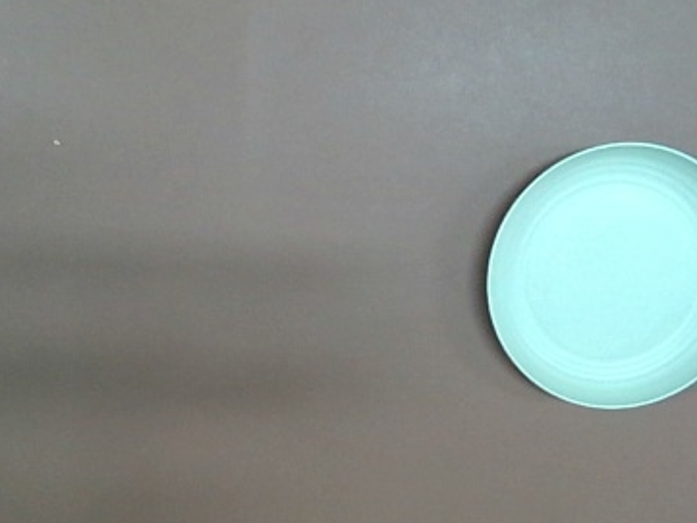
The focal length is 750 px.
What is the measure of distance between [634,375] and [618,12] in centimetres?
29.9

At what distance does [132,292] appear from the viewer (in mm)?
653

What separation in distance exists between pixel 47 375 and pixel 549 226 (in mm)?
456

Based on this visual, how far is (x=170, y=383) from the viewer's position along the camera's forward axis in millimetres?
663

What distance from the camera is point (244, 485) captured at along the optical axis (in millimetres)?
675

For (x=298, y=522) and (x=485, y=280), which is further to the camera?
(x=298, y=522)

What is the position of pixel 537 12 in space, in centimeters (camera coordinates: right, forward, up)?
(15.0, 60.0, 19.6)

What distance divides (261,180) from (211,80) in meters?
0.089

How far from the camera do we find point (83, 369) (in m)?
0.665

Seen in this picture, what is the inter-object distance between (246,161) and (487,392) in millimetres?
287

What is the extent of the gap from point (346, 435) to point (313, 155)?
24.7 centimetres

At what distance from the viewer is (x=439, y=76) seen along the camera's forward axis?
612mm

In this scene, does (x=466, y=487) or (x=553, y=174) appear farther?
(x=466, y=487)

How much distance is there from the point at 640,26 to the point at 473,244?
217 millimetres

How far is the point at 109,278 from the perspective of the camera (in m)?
0.652

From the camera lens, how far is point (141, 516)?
68.5 cm

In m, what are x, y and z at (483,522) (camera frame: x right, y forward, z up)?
(0.125, 0.669, -0.241)

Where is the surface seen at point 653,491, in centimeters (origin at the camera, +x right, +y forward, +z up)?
(27.9, 65.6, -21.0)

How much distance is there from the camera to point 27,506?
27.12 inches

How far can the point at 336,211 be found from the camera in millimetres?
633
